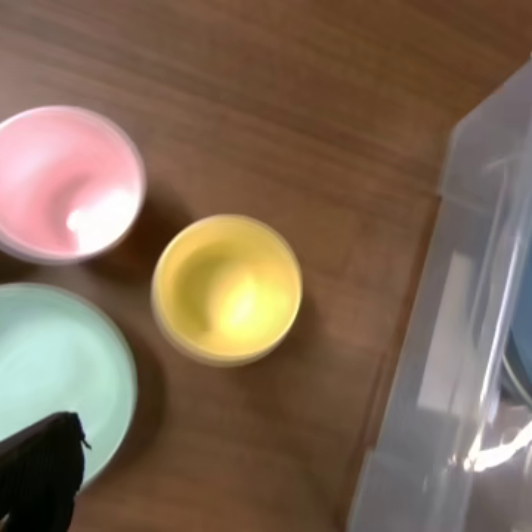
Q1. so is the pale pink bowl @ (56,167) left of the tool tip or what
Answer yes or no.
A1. yes

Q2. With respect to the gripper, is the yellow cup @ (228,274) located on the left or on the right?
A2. left

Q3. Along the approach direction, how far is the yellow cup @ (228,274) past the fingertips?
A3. 22.6 centimetres

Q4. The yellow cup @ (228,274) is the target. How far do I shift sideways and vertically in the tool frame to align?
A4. 6.0 centimetres to the left; 7.9 centimetres down

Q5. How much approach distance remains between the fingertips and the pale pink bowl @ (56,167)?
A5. 21.6 centimetres

